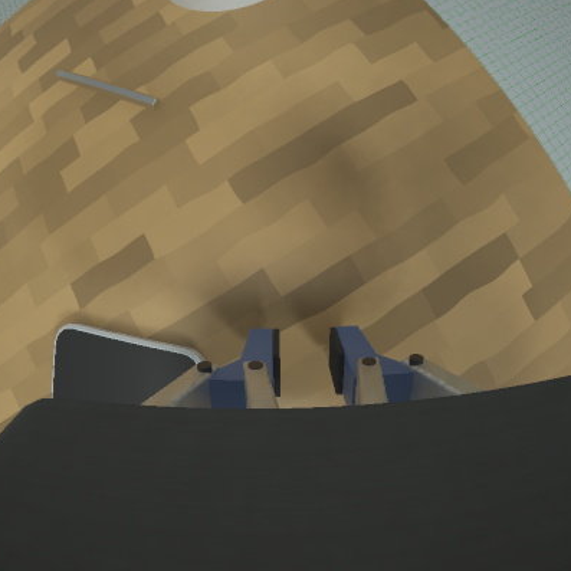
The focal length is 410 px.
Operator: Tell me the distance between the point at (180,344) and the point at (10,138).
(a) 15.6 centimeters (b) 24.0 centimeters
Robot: (a) 15.6 centimeters
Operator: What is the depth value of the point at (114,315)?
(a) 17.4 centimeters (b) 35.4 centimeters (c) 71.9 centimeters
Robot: (a) 17.4 centimeters
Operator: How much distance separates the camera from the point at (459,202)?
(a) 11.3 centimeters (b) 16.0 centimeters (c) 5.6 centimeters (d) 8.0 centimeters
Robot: (b) 16.0 centimeters
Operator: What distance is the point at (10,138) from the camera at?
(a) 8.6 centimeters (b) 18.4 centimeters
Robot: (b) 18.4 centimeters
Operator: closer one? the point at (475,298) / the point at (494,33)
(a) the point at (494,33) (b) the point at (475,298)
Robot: (b) the point at (475,298)
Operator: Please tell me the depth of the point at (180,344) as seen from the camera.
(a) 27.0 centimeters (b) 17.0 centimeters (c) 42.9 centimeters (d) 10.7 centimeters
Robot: (b) 17.0 centimeters
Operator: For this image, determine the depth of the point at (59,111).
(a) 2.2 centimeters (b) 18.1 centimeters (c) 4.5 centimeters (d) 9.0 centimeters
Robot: (b) 18.1 centimeters
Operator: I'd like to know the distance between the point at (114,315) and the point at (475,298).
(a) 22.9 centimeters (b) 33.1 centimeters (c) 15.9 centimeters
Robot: (c) 15.9 centimeters
